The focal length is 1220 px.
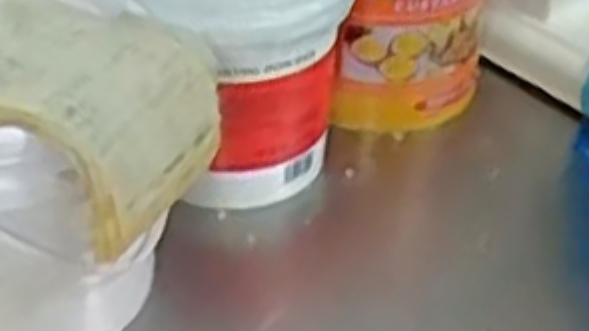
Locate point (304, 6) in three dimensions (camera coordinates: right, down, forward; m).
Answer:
(0.007, -0.111, 0.857)

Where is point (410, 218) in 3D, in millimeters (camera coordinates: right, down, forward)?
(100, 46, 1042)

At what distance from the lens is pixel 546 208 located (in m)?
0.975

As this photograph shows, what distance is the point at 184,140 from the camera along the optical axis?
0.759 meters

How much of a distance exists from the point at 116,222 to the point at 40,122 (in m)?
0.073

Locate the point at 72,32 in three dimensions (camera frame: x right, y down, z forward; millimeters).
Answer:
(-137, -82, 766)

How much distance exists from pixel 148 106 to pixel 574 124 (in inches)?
18.91

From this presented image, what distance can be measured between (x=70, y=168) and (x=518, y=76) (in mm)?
544

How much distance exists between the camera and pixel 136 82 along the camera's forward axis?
72.9 cm

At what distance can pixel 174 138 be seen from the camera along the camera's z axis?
2.461 feet

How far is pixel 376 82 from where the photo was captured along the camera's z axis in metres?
1.008

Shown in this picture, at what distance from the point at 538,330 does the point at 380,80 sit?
266 mm

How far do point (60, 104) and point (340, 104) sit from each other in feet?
1.196

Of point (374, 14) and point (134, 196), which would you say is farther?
point (374, 14)

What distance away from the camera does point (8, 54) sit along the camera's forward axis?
0.747 m

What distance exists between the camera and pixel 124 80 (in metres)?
0.724

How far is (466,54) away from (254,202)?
0.232 m

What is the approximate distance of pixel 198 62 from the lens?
30.12 inches

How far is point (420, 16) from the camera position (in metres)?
0.981
